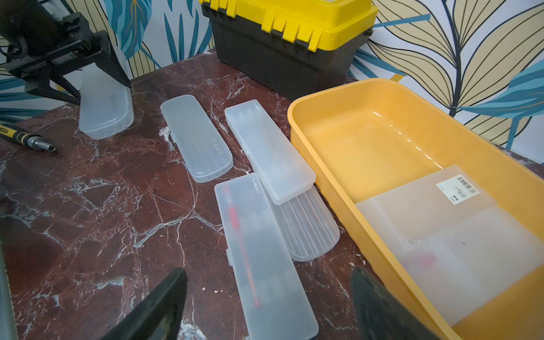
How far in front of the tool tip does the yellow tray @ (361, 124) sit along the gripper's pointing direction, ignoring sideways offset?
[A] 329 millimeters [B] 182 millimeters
A
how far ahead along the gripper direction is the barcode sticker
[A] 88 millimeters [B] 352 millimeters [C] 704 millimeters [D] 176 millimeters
D
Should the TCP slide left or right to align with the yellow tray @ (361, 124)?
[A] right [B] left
A
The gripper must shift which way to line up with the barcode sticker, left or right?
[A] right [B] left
A
